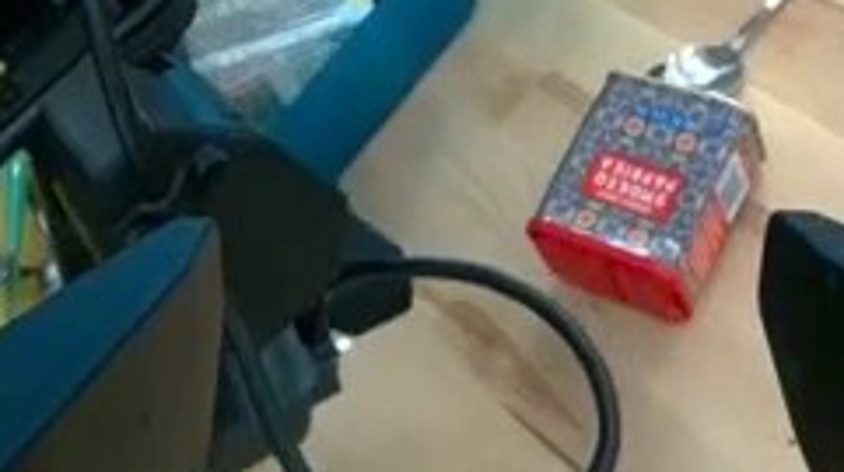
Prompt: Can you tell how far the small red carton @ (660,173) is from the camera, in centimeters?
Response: Maybe 44.5 cm.

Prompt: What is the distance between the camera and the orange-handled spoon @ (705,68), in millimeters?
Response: About 502 mm.

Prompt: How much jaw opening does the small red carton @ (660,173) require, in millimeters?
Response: About 68 mm.

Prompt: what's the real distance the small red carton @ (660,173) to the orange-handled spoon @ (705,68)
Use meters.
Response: 0.078 m

